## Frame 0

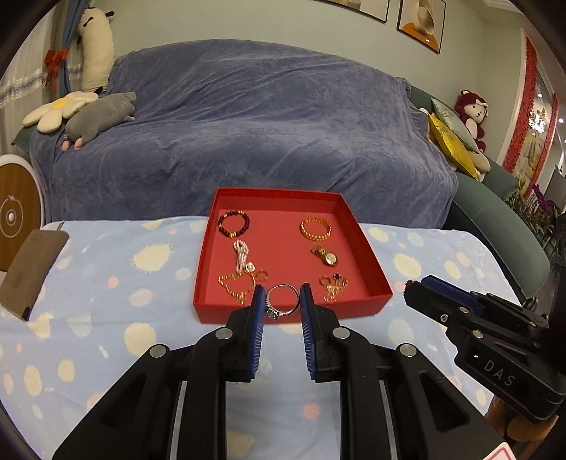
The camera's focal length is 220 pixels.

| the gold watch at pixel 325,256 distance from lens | 34.2 cm |
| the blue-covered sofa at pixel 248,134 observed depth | 76.4 cm |
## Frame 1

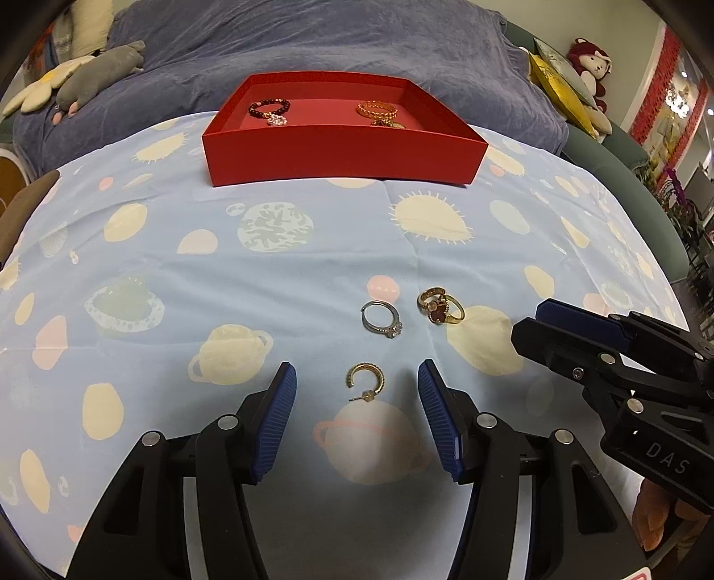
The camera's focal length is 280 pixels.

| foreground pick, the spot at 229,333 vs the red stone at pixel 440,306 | The spot at 229,333 |
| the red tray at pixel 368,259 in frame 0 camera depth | 31.5 cm |
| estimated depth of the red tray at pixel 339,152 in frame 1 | 19.4 cm |
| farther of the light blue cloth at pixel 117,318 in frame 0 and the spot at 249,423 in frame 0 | The light blue cloth at pixel 117,318 in frame 0 |
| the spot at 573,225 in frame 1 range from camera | 25.9 cm |
